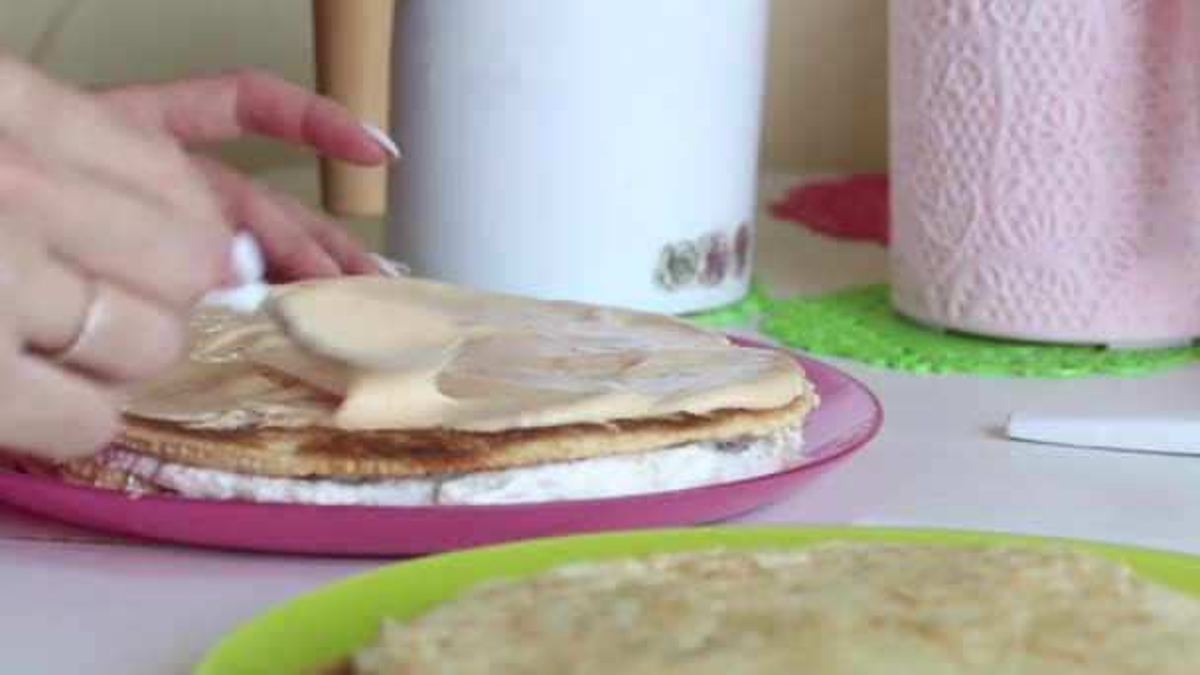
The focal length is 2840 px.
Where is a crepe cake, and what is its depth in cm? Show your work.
Pixel: (454, 403)
Endpoints: (34, 468), (816, 397)
Span in pixels = sqrt((816 - 34)^2 + (468 - 397)^2) = 785 px
Real span ≈ 21.0 cm
Depth = focal length * real span / span in pixels = 2840 * 21.0 / 785 = 76.0 cm
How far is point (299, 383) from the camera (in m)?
0.784
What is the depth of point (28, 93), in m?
0.646
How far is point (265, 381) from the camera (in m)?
0.788
